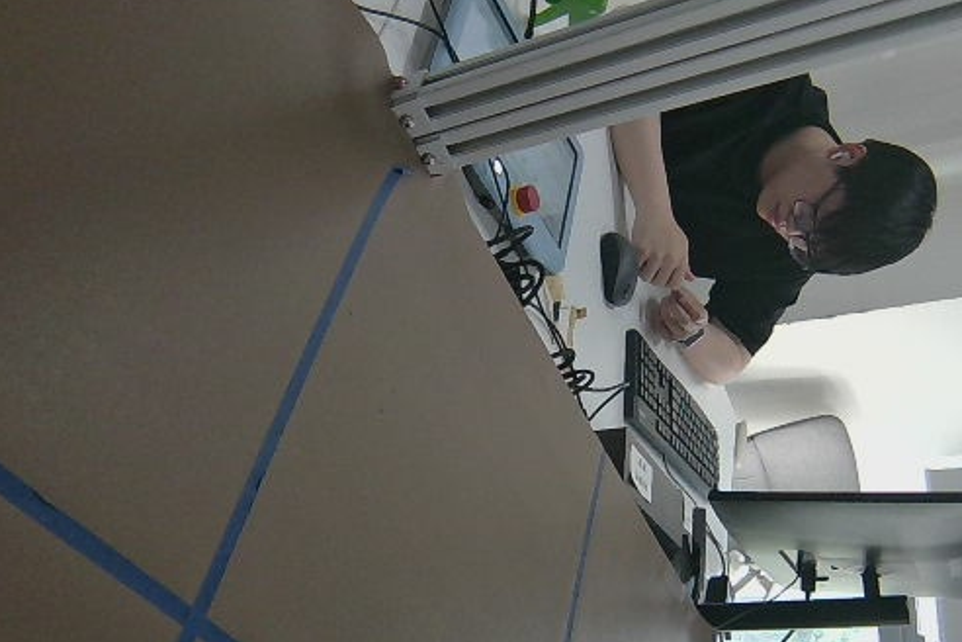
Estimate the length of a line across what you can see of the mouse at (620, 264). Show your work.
Actual size: about 9.5 cm
Opposite edges: (620, 235), (620, 304)
Size in the image = 304 - 235 = 69 px
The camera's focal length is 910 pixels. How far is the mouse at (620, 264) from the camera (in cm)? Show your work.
Distance = focal length * actual size / size in the image = 910 * 9.5 / 69 = 125.3 cm
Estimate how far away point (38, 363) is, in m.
0.371
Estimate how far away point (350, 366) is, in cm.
56.0
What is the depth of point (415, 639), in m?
0.592
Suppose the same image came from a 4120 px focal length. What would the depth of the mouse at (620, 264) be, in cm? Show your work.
Distance = focal length * actual size / size in the image = 4120 * 9.5 / 69 = 567.2 cm
